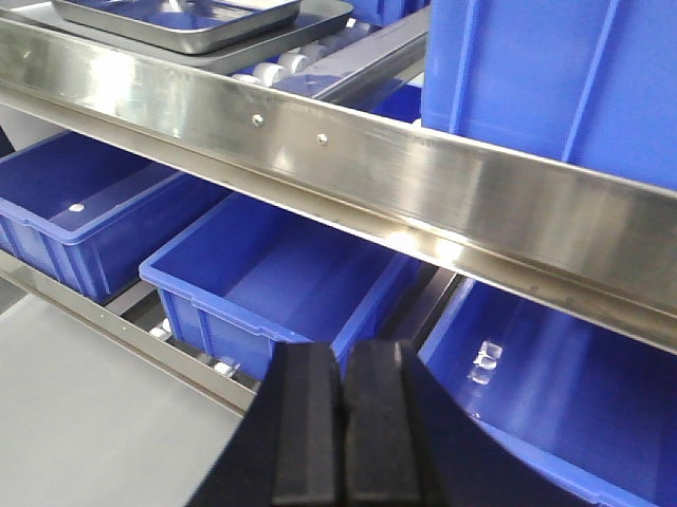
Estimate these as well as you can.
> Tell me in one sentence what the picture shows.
A metal-framed rack or workstation holds blue plastic bins, with a metal tray near the top and dark gripper fingers at the bottom.
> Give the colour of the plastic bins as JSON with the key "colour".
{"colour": "blue"}
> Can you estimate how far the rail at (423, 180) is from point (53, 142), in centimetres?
103.2 cm
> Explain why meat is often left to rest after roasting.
Resting helps the meat keep more of its juices when it is cut.
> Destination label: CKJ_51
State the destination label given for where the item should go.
CKJ_51
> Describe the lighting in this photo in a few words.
Bright, with reflections on the metal
